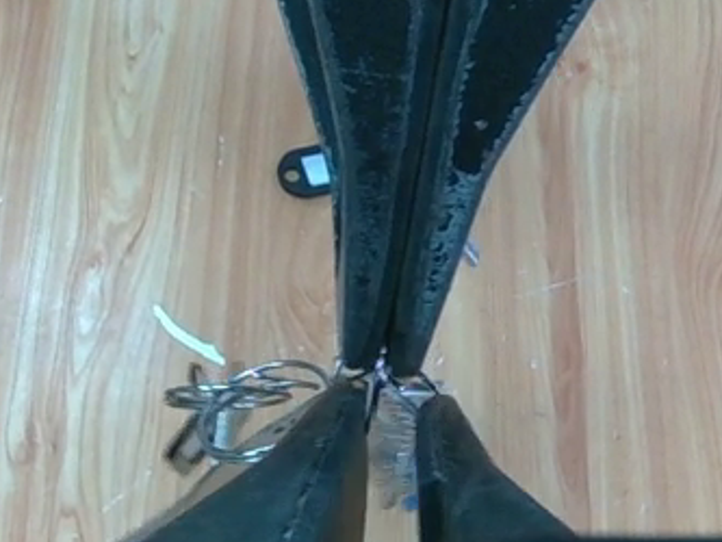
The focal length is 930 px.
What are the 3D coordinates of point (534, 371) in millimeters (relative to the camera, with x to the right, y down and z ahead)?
(73, 42, 382)

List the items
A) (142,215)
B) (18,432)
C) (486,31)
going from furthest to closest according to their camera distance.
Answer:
(142,215) → (18,432) → (486,31)

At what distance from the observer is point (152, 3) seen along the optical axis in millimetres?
396

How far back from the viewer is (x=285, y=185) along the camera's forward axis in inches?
15.02

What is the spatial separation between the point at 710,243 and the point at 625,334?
65 mm

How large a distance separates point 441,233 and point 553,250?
0.29 metres

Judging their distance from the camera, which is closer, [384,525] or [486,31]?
[486,31]

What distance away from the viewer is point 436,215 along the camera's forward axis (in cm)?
11.8

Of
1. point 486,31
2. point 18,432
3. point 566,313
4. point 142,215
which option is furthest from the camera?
point 566,313

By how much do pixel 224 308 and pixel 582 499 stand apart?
162mm

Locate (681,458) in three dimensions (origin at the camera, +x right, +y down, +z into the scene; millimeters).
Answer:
(137, 80, 385)

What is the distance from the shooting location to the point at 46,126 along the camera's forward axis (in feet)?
1.22

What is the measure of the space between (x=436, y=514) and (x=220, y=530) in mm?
22

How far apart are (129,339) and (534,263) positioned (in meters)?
0.17

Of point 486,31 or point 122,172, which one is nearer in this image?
point 486,31

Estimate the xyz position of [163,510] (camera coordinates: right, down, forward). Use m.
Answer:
(-0.070, 0.086, 0.337)

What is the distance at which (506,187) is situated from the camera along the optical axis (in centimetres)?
40.6

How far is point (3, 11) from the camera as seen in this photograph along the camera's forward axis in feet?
1.25

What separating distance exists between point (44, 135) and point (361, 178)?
0.29 m

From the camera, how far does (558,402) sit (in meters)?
0.38

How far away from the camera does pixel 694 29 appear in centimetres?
45.5

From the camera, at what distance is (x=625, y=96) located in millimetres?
434

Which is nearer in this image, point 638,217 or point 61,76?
point 61,76
